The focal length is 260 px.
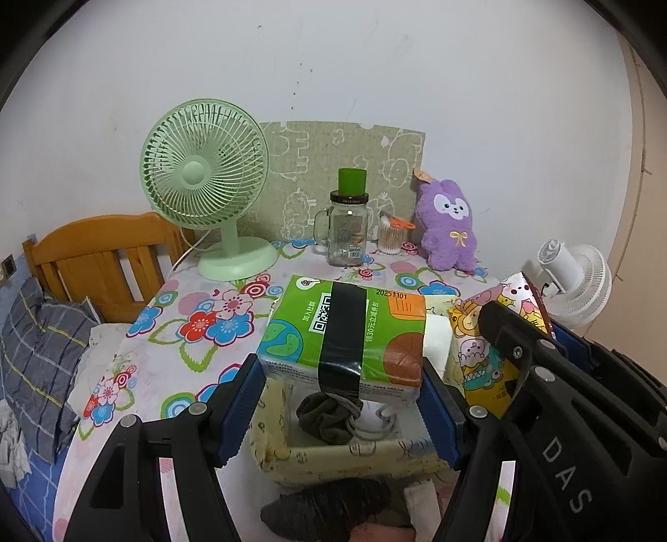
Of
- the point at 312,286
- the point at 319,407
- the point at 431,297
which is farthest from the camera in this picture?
the point at 431,297

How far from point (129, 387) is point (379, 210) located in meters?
0.606

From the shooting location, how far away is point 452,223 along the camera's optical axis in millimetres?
488

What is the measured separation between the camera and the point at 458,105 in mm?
440

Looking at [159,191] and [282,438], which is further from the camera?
[159,191]

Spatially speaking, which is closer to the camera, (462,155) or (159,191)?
(159,191)

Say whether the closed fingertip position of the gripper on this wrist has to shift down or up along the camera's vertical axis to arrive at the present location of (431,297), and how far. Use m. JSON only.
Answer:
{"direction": "up", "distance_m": 0.028}

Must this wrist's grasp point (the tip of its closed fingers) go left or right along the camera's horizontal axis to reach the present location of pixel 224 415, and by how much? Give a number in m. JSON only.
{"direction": "left", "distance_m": 0.036}

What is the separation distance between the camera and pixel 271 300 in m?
0.404

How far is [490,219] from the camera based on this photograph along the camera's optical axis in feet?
2.007

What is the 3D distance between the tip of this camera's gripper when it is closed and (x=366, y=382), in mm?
33

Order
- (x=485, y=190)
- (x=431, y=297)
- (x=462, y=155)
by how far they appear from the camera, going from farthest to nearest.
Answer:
(x=485, y=190) → (x=462, y=155) → (x=431, y=297)

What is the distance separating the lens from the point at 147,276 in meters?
0.590

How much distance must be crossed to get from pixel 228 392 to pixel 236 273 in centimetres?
40.1

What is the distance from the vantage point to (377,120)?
47.0 centimetres

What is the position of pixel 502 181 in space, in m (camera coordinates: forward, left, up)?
(0.550, -0.457, 0.302)

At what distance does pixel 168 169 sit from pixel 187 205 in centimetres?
6.8

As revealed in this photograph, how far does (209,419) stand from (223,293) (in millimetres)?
381

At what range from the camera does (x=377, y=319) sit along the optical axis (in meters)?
0.117

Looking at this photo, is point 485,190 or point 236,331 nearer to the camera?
point 236,331

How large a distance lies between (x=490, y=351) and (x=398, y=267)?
0.418m

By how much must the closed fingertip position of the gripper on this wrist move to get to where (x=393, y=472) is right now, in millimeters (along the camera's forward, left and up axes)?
(22, -43, -100)

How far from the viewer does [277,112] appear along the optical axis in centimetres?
44.4

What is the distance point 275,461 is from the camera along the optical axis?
0.380 ft

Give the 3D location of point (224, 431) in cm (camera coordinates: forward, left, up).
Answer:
(6.7, 3.5, -4.4)

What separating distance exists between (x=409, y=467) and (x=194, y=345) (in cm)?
29.9

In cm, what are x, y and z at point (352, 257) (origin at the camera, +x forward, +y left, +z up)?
(48.6, -3.0, 6.4)
